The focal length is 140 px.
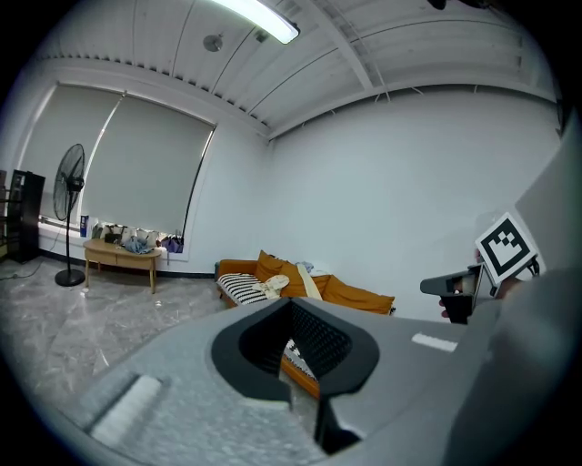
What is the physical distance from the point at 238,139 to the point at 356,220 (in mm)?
2325

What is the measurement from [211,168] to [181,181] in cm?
50.5

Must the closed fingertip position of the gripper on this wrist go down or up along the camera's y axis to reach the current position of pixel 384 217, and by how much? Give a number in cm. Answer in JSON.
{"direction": "up", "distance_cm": 16.5}

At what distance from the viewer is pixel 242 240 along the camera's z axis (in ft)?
7.709

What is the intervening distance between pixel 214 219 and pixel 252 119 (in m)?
1.952

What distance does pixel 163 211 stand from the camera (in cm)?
159.9

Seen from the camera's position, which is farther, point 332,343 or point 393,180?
point 393,180

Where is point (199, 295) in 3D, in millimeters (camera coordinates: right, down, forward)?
(-1160, 839, 1501)

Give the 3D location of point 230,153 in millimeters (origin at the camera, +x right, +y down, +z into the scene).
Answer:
(-995, -1303, 2051)

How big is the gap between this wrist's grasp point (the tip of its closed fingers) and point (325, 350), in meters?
0.050

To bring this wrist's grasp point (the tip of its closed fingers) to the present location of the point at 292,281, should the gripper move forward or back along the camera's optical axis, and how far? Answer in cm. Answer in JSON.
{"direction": "forward", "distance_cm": 113.3}

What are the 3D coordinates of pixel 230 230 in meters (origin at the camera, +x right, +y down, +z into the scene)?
(-0.984, 0.005, 2.197)

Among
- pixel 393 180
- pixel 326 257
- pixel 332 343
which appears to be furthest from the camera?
pixel 326 257

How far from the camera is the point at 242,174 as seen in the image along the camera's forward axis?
87.90 inches

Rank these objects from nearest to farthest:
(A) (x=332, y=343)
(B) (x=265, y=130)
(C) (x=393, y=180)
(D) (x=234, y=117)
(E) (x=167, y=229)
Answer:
(A) (x=332, y=343), (C) (x=393, y=180), (E) (x=167, y=229), (D) (x=234, y=117), (B) (x=265, y=130)

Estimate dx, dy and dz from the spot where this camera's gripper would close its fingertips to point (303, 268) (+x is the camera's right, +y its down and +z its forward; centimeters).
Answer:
(12.5, 31.2, 119.6)

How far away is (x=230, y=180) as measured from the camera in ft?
6.948

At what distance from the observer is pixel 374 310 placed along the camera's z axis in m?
0.775

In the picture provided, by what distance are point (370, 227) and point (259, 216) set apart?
5.701 feet

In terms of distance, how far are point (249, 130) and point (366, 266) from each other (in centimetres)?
283.3

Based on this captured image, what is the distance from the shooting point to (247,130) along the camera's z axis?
218.5 cm

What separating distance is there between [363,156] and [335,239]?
2.987 ft

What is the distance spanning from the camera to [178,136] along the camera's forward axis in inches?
61.41

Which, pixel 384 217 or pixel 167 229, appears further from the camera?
pixel 167 229

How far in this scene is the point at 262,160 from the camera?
2.458 metres

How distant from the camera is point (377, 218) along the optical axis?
105.6 cm
